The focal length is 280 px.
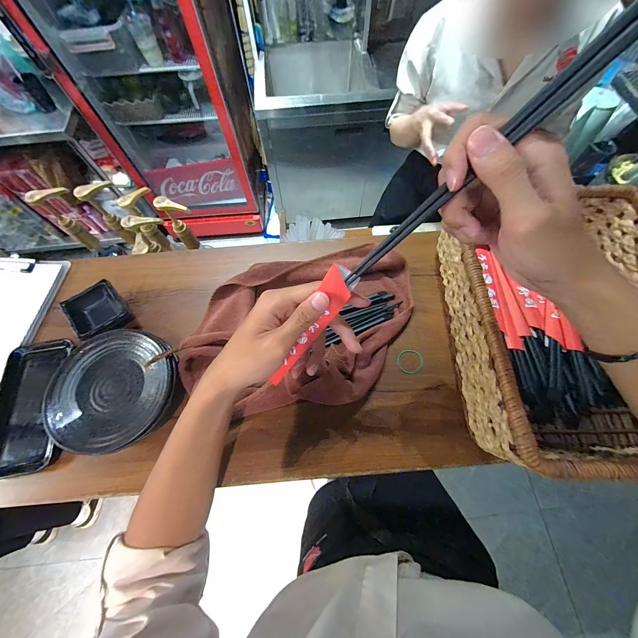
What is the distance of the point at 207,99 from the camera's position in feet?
4.126

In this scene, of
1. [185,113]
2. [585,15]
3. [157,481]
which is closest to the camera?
[157,481]

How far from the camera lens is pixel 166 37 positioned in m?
1.064

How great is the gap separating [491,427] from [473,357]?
0.074 metres

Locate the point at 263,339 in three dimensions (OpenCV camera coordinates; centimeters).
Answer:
(-4.6, 1.7, 23.1)

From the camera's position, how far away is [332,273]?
22.6 cm

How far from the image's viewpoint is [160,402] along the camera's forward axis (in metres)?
0.323

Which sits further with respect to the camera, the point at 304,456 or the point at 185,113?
the point at 185,113

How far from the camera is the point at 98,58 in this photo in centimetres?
105.2

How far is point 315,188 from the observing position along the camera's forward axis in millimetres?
1559

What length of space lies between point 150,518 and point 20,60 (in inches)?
67.13

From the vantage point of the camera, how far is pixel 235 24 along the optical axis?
129.3 centimetres

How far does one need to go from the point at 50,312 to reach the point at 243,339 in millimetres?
391

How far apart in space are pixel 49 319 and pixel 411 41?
925 mm

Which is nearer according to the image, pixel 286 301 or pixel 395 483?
pixel 286 301

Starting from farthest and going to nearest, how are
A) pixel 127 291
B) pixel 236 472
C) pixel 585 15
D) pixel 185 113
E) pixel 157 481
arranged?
pixel 185 113, pixel 585 15, pixel 127 291, pixel 236 472, pixel 157 481

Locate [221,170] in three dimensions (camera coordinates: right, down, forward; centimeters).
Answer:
(-55.0, -83.5, 155.0)

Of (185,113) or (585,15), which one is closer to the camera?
(585,15)

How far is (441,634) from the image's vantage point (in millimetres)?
244

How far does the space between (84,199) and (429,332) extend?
707mm

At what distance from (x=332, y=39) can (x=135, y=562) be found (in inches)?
80.10

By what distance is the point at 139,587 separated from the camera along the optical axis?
252mm

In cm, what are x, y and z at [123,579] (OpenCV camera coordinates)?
(-18.0, 23.9, 25.2)
